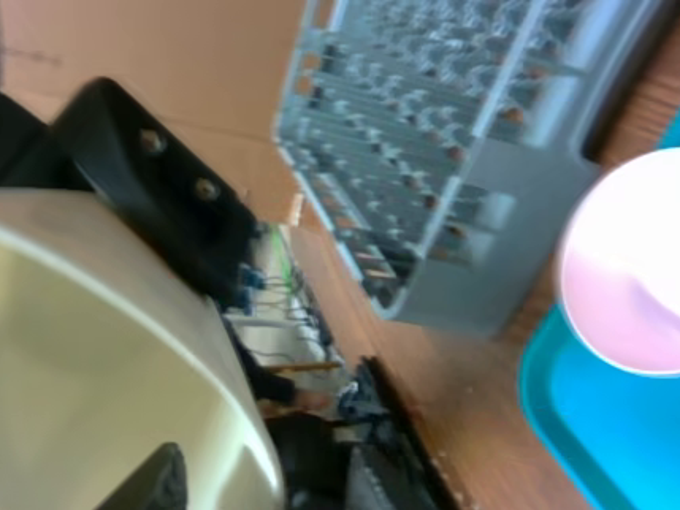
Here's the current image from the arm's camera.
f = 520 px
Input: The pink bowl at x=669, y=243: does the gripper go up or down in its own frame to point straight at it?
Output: Down
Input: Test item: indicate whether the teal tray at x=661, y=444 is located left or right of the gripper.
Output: Right
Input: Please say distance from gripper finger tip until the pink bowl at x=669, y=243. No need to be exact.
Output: 32 cm
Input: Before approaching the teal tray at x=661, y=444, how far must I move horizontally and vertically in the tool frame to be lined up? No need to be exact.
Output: Right by 23 cm / down by 14 cm
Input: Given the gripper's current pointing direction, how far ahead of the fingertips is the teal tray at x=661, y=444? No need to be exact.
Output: 16 cm
